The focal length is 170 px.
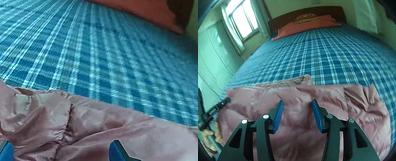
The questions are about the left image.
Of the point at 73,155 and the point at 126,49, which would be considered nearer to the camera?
the point at 73,155

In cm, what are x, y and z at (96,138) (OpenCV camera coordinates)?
(-0.2, 5.9, 17.3)

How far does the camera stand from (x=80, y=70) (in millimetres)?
313

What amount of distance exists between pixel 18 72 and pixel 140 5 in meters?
1.012

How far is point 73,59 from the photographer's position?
0.337m

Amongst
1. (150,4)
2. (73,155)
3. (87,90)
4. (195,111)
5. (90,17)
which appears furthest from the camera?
(150,4)

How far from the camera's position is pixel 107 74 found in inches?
13.27

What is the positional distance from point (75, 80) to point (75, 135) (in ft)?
0.431

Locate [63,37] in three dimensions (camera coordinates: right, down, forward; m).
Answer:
(-0.080, -0.103, 0.402)

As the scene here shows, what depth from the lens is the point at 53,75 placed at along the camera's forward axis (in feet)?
0.904

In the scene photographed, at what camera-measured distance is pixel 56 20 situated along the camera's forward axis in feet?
1.591

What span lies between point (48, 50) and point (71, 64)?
0.197ft

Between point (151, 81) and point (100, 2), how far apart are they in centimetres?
72.7

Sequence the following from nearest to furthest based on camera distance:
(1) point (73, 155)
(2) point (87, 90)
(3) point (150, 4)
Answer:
(1) point (73, 155)
(2) point (87, 90)
(3) point (150, 4)

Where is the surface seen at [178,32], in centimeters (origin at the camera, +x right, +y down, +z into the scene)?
(59.0, -35.2, 114.3)

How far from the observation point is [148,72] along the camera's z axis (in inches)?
16.27

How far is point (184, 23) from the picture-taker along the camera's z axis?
5.066ft

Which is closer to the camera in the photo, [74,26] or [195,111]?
[195,111]

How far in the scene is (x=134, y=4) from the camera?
3.365 feet

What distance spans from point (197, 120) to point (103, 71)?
0.780ft

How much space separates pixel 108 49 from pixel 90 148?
0.310 meters

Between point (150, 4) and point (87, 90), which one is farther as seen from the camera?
point (150, 4)

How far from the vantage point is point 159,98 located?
0.342 metres
